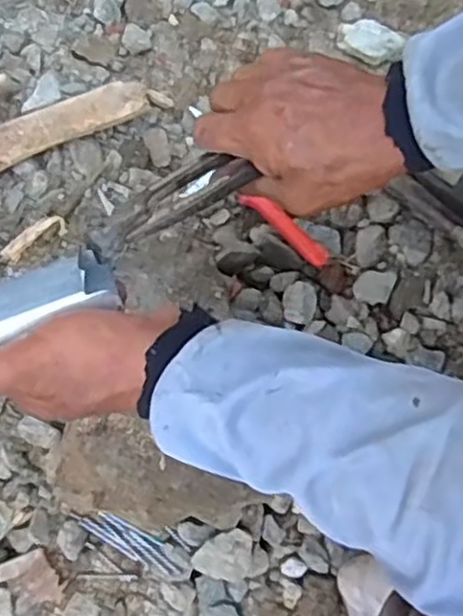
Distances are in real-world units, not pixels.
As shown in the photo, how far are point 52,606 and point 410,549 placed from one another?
37.4 cm

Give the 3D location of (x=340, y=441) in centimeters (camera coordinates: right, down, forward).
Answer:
(4.5, 5.4, 31.5)

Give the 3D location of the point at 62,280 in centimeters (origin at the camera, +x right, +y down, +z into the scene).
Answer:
(-8.7, -1.5, 36.9)

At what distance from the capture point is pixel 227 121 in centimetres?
40.0

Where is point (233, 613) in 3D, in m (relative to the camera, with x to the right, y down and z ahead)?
(-0.001, 0.234, 0.604)

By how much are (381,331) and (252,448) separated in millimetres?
345

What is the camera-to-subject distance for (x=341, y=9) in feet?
2.249

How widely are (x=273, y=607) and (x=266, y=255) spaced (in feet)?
0.920

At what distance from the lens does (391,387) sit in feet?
1.079

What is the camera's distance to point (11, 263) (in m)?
0.590

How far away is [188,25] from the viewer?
658 millimetres

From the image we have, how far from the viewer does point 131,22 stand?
645 millimetres

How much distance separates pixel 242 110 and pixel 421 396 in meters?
0.180

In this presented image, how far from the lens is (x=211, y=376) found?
330 mm

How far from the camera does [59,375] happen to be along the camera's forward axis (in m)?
0.344

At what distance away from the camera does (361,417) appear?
319mm

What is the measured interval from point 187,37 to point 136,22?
50 mm

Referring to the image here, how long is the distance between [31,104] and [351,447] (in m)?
0.435
